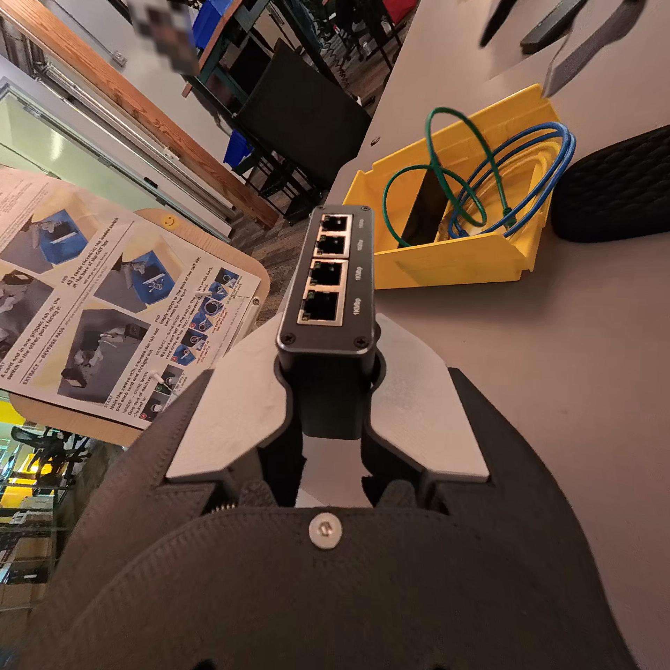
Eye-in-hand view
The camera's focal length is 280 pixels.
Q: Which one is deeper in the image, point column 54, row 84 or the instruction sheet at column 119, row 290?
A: point column 54, row 84
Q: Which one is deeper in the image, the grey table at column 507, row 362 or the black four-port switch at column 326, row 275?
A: grey table
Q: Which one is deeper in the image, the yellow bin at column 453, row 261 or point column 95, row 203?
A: point column 95, row 203
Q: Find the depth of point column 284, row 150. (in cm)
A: 91
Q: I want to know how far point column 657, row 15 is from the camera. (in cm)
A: 38
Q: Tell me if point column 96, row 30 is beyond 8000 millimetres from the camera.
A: No
